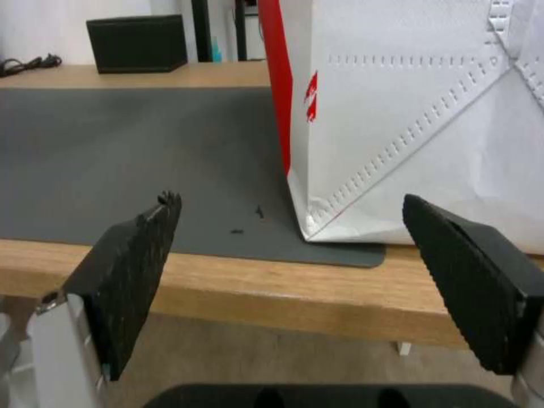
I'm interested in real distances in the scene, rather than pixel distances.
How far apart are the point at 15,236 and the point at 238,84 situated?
41.8 centimetres

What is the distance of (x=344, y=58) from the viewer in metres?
0.170

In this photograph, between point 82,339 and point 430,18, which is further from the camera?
point 430,18

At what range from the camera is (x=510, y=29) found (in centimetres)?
14.7

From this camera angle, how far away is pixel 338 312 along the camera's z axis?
19.3 centimetres

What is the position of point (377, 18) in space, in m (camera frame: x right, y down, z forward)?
(0.061, -0.081, 0.159)

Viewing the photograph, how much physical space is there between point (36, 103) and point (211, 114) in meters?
0.377

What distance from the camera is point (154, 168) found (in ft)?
1.019

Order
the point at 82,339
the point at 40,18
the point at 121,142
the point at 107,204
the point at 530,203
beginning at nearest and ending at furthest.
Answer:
the point at 82,339, the point at 530,203, the point at 107,204, the point at 121,142, the point at 40,18

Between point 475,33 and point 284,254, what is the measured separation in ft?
0.512

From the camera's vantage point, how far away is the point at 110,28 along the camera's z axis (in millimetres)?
669

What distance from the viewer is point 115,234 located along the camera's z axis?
90 millimetres

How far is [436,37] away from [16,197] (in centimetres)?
38.6

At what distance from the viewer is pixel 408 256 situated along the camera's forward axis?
0.211 m

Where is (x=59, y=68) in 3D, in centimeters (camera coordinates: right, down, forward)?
(-62.7, -29.4, 79.3)

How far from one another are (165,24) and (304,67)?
0.613 meters

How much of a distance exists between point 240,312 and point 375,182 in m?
0.119

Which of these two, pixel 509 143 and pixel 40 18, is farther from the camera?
pixel 40 18

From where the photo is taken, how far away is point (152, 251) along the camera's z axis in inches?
3.93

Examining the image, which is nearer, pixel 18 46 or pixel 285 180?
pixel 285 180

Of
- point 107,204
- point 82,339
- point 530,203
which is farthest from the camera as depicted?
point 107,204

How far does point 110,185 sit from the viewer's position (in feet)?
0.946

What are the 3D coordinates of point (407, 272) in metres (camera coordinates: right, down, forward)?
(0.100, 0.039, 0.202)
